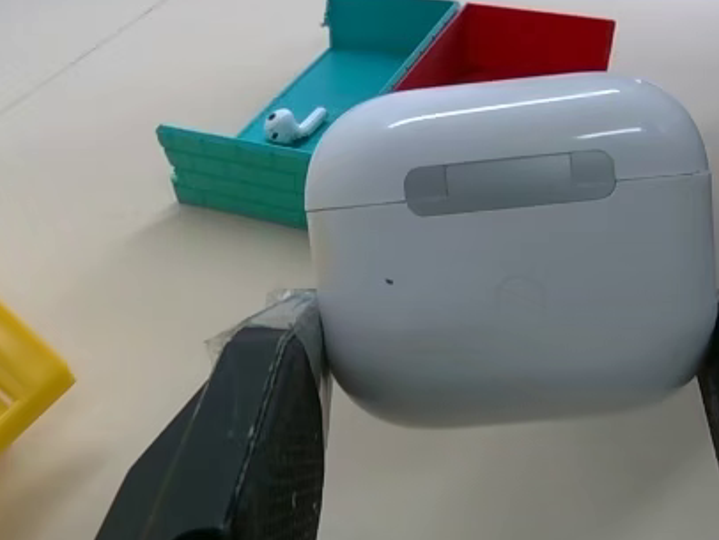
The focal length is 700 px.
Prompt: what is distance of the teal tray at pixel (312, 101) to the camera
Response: 0.35 m

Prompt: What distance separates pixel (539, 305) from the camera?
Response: 0.08 m

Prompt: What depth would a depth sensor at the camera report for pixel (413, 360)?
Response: 0.09 m

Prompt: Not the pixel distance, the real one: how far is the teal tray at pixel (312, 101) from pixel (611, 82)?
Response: 0.28 m

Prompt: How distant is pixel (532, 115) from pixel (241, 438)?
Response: 0.05 m

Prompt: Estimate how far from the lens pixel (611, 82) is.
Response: 0.08 m

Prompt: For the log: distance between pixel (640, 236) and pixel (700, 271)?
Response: 0.01 m

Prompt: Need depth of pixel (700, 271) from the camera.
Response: 0.08 m

